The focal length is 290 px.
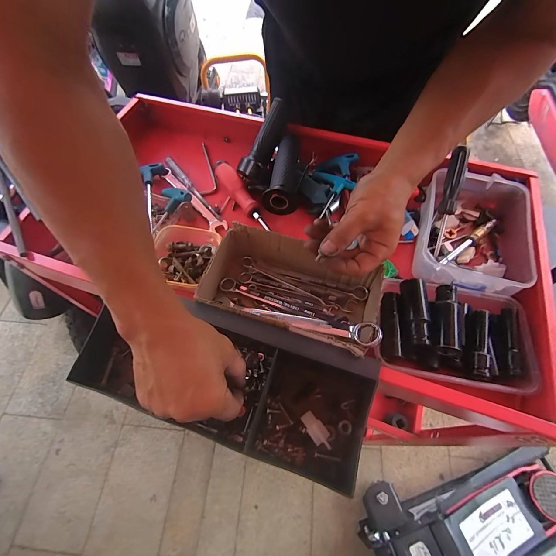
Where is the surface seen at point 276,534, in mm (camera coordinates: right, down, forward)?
(-5, 677, 765)

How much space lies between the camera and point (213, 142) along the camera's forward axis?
21.29 inches

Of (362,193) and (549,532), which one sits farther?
(549,532)

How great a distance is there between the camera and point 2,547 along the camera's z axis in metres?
0.733

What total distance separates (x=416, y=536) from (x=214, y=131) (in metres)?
0.987

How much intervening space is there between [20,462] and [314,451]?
3.217 feet

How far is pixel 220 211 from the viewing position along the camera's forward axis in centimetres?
45.4

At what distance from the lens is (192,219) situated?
0.449m

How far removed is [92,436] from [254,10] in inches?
111.20

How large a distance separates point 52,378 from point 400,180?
45.29 inches

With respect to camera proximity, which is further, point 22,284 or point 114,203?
point 22,284

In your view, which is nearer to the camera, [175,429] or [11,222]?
[11,222]

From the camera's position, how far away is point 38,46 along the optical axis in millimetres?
181

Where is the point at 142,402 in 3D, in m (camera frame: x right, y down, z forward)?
(-0.118, 0.109, 0.252)

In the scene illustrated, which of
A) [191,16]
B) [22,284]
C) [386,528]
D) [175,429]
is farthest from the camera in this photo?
[191,16]

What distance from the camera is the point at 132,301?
0.222 m

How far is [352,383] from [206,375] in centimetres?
17.4

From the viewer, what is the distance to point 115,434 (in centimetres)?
86.5

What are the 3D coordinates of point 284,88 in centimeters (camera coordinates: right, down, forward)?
(1.3, -36.9, 56.4)

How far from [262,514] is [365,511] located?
0.278 m

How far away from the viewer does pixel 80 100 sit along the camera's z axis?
0.205m

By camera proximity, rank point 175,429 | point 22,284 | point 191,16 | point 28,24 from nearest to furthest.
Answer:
point 28,24 < point 22,284 < point 175,429 < point 191,16

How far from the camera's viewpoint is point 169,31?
940 mm
